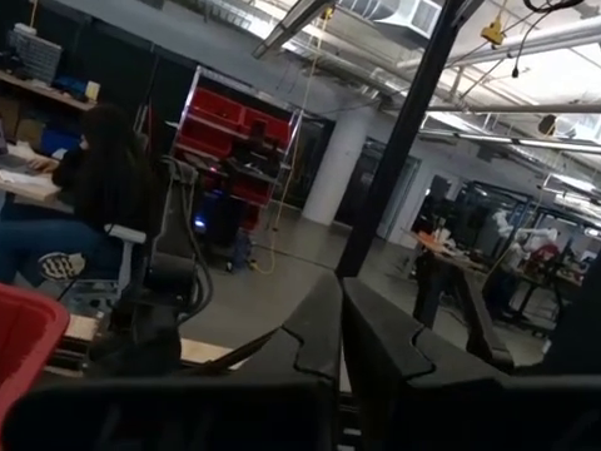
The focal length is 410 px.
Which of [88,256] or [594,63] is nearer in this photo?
[88,256]

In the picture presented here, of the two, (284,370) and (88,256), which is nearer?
(284,370)

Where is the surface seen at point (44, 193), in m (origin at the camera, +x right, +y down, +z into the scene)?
(-1.088, -0.135, 1.720)

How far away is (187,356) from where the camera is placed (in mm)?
881

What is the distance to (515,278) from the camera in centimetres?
507.5

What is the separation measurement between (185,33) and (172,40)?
179 mm

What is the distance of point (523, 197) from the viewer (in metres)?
5.09

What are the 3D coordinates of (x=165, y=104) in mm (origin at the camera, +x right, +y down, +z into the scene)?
(-1406, -1261, 4243)

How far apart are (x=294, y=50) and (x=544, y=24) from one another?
2.66 meters

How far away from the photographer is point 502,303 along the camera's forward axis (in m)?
5.12

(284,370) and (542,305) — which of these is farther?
(542,305)

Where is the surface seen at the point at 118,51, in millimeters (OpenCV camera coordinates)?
(-1833, -1744, 4080)

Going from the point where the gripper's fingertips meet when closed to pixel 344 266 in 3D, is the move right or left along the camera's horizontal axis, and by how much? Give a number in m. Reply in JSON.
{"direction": "right", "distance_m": 0.077}

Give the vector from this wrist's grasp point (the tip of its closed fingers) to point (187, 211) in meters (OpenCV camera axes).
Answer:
(-0.190, -0.043, 0.532)

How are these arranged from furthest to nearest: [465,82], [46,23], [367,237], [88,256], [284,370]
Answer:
1. [465,82]
2. [46,23]
3. [88,256]
4. [367,237]
5. [284,370]

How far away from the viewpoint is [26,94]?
3.61 m

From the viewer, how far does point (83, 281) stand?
1.89 metres

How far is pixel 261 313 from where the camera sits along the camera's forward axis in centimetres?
324.2

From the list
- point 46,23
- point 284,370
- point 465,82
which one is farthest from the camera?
point 465,82

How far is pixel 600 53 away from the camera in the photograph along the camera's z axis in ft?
10.83

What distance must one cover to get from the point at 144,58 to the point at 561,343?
14.099 ft

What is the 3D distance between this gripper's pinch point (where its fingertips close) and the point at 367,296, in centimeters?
1.9

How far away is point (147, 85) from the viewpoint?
4.18 meters

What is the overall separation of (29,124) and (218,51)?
6.778ft

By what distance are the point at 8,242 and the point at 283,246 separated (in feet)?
11.11

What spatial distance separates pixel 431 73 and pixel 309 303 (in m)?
0.71

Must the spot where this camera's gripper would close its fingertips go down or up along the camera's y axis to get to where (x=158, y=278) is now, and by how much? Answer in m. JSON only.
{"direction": "down", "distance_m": 0.053}
